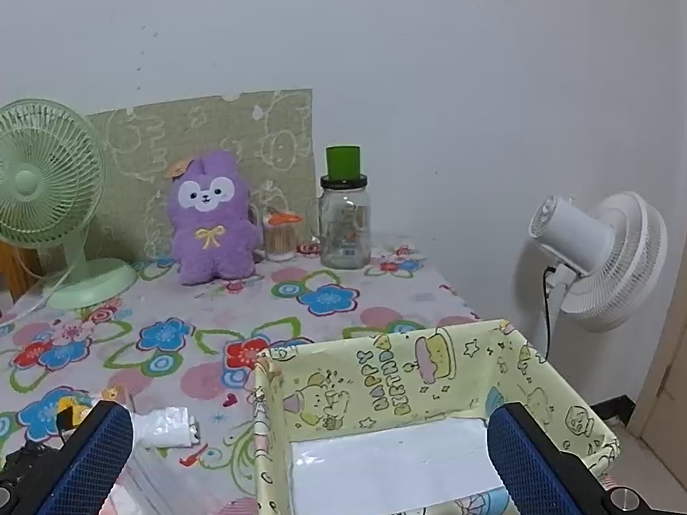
### To avoid crossing, the arm entering from the image's left edge should take which object, the purple plush or the green fan?
The green fan.

### Suppose a calibration error shifted a marker from the green fan to the purple plush. In which direction is the shift, right or left?
Right.

